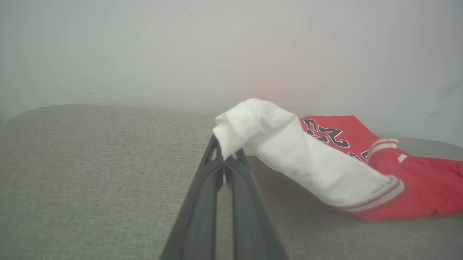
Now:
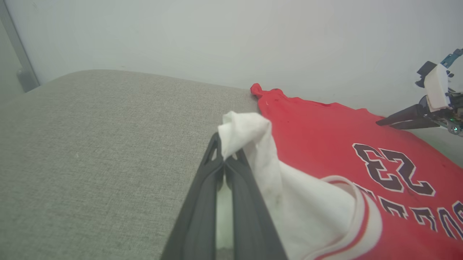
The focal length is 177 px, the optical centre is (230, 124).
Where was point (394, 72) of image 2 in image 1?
[380, 86]
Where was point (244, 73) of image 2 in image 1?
[228, 96]
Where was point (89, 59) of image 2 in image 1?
[50, 88]
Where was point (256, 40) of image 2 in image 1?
[239, 62]
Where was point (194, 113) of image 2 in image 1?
[174, 170]
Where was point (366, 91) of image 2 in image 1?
[354, 107]
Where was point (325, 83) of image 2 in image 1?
[312, 101]
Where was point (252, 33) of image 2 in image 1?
[234, 55]
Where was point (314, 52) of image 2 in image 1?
[300, 72]
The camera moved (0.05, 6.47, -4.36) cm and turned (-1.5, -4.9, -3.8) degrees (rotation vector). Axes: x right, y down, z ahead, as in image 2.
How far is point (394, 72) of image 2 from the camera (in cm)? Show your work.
In image 1: (380, 86)
Lens distortion: too large to triangulate
Estimated depth: about 50.6 cm
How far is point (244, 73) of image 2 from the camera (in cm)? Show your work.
In image 1: (228, 96)
Lens distortion: small
With the camera's turn undone = (228, 96) rotated by (1.5, 4.9, 3.8) degrees = (245, 92)
Disparity in y = 92 - 73 = 19 px
Pixels from centre = 92 - 124 = -32 px
Depth = (focal length * move down - pixels from centre * move ahead) / disparity = (177 * 6.47 - (-32) * (-4.36)) / 19 = (1145.19 - 139.52) / 19 = 1005.67 / 19 = 52.9 cm
